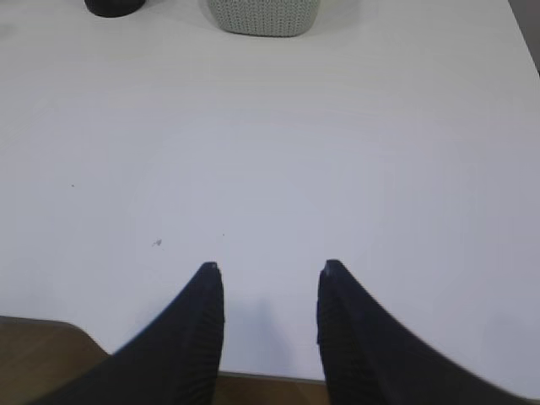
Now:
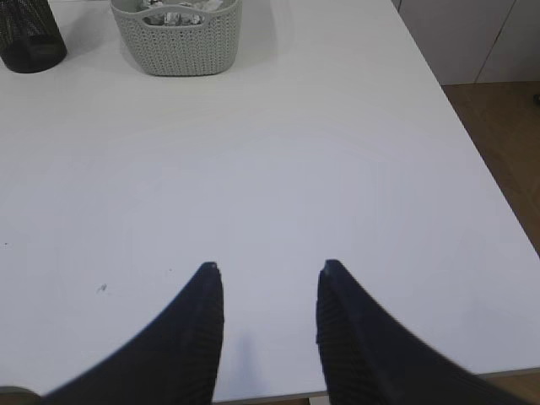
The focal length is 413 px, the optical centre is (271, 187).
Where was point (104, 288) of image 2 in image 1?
[159, 243]
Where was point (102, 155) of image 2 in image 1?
[169, 110]
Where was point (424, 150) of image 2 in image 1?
[510, 146]
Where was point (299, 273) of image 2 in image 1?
[352, 260]
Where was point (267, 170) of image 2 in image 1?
[332, 146]
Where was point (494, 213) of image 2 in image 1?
out of view
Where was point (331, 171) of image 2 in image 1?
[401, 156]
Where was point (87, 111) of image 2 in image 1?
[159, 63]
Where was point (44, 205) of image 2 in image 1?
[110, 152]
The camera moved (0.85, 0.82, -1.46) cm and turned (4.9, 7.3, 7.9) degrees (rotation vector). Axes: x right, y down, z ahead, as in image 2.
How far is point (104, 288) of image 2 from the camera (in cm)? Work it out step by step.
Same point in image 1: (159, 243)
Lens distortion: small
Corrected for the turn = (159, 243) rotated by (-4.9, -7.3, -7.9) degrees = (110, 302)
Shift in y = 302 - 288 = 14 px
Pixels from centre = 302 - 187 = 115 px
Depth = (focal length × move down - pixels from centre × move ahead) / shift = (413 × 0.82 - 115 × (-1.46)) / 14 = (338.66 - (-167.9)) / 14 = 506.56 / 14 = 36.2 cm
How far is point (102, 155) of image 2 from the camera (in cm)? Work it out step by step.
Same point in image 1: (169, 110)
Lens distortion: small
Corrected for the turn = (169, 110) rotated by (-4.9, -7.3, -7.9) degrees = (105, 162)
Shift in y = 162 - 155 = 7 px, too small to triangulate
Depth ≈ 45.0 cm
